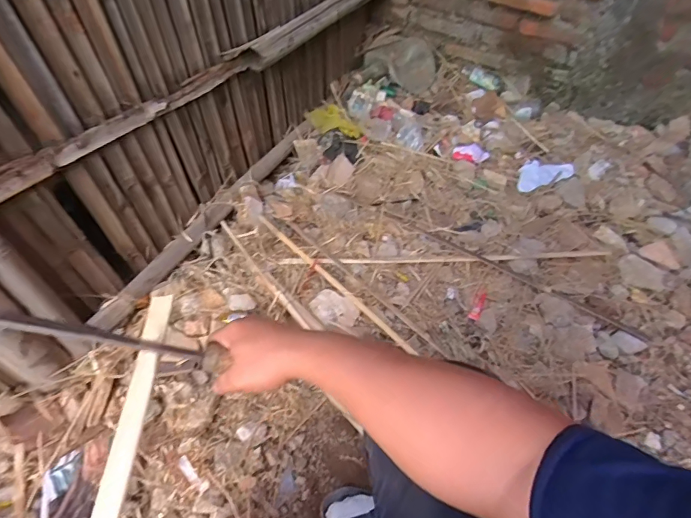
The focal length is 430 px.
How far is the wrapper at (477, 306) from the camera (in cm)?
96.8
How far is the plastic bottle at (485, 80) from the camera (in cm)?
151.1
